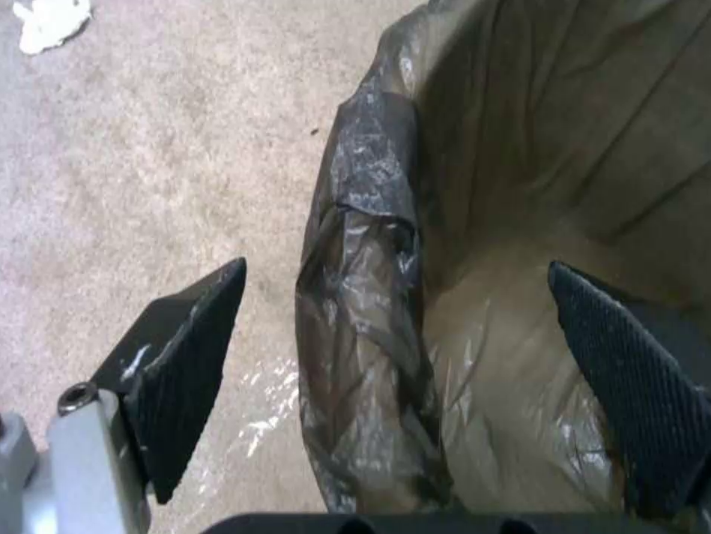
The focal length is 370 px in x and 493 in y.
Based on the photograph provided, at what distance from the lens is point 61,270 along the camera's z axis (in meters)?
0.341

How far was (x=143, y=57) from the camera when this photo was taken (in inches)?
17.45

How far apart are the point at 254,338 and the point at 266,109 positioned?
20.3cm

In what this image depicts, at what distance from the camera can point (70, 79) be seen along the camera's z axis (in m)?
0.427

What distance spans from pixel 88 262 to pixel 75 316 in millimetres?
41

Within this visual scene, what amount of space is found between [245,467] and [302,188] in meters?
0.202

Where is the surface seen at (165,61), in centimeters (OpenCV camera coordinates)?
(-22.8, -18.4, 44.1)

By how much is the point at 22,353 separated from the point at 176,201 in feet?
0.525

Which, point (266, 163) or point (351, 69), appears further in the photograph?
point (351, 69)

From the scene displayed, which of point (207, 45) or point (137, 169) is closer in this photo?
point (137, 169)

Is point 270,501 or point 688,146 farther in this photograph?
point 270,501

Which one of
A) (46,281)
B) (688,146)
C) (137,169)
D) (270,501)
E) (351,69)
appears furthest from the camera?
(351,69)

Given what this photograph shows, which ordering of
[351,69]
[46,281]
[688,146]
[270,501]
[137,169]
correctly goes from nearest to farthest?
1. [688,146]
2. [270,501]
3. [46,281]
4. [137,169]
5. [351,69]

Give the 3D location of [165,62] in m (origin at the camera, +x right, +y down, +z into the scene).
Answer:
(-0.227, -0.183, 0.440)

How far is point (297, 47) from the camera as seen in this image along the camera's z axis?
45.3cm

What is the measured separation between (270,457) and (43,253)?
268 millimetres

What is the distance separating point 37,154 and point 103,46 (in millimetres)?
131

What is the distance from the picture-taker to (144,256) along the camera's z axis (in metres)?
0.347

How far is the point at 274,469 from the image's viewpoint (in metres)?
0.283

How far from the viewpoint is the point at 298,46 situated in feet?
1.488

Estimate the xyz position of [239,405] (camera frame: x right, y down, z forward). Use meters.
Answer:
(-0.095, 0.085, 0.300)

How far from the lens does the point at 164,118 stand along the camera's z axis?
408mm

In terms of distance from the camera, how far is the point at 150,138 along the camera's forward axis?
0.398 m
